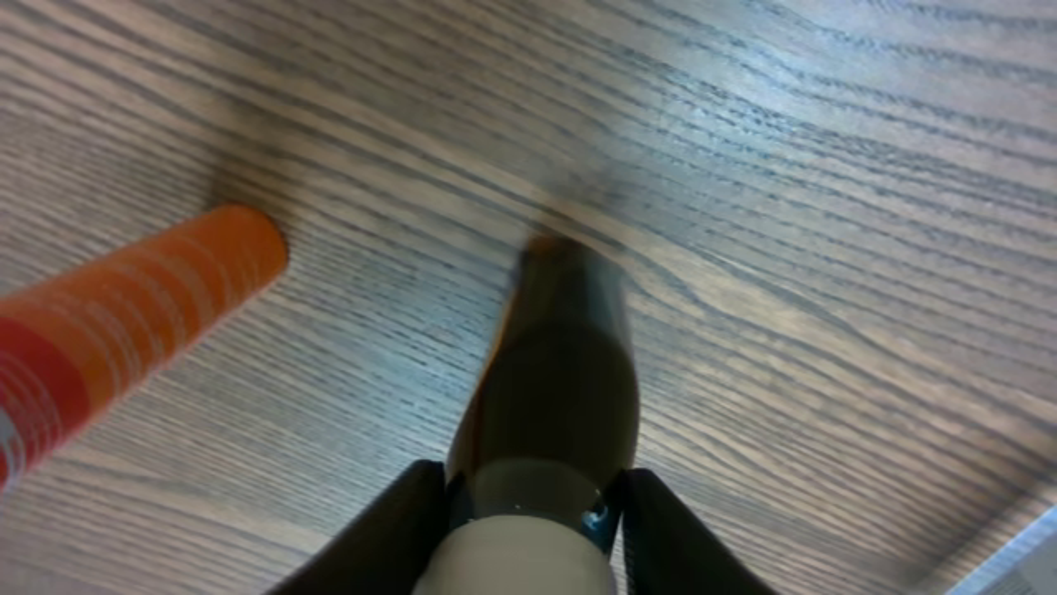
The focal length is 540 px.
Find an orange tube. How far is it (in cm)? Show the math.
Pixel: (96, 324)
Edges: (72, 271), (150, 372)
Span in pixels = √((150 − 72)² + (372 − 271)²) = 128 px
True span ≈ 2.4 cm
Distance = focal length × true span / span in pixels = 540 × 2.4 / 128 = 10.1 cm
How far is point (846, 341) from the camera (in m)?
0.157
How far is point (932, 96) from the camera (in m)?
0.129
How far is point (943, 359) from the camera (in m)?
0.156
